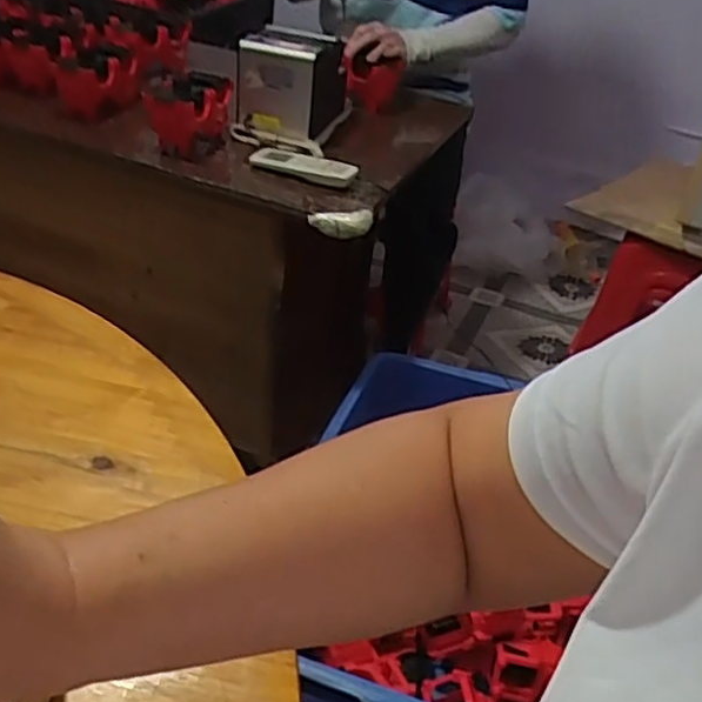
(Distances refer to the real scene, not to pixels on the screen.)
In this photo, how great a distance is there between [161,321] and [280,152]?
428 mm

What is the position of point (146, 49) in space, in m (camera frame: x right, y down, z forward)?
(-0.372, -0.547, 1.389)

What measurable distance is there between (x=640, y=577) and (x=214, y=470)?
37.6 centimetres

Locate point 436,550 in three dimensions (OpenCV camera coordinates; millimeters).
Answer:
(34, 79, 306)

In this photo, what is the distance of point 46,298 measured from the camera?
2.238 ft

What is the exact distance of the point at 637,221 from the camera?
152.7cm

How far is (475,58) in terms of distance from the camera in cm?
161.0

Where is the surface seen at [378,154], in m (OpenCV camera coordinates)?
(0.046, -0.336, 1.314)

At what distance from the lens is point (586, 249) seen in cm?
245.6

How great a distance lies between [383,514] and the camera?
0.935 ft

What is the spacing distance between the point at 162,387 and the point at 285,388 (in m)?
0.895

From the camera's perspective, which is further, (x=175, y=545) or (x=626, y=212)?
(x=626, y=212)

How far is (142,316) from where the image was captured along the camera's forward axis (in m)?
1.438

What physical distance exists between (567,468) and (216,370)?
1239 millimetres

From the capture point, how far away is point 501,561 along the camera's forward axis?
0.310m

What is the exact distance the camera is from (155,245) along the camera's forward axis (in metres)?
1.308

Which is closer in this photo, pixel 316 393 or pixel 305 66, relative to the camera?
pixel 305 66

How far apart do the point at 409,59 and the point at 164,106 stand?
613 millimetres

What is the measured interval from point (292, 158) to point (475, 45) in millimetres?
616

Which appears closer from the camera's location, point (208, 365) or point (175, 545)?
point (175, 545)

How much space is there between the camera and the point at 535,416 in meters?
0.280

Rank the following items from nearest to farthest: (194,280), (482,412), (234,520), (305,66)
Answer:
1. (234,520)
2. (482,412)
3. (305,66)
4. (194,280)

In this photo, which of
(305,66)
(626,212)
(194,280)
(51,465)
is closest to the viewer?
(51,465)
